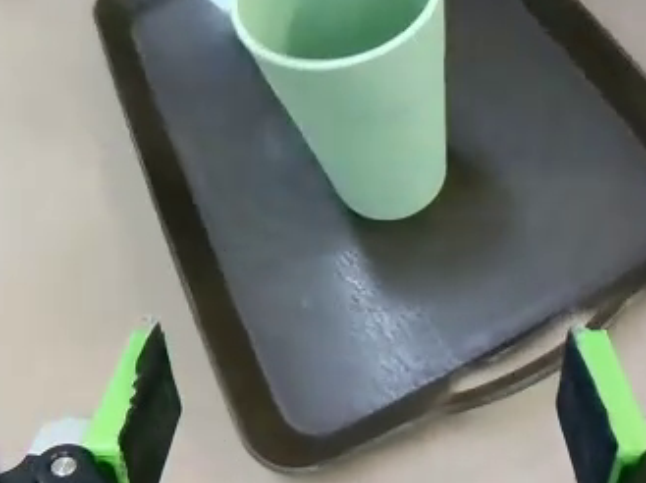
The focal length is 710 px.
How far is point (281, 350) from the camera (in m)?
0.37
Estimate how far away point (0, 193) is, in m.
0.47
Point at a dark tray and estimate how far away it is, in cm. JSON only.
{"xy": [546, 205], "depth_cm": 38.5}
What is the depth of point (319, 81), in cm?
26.5
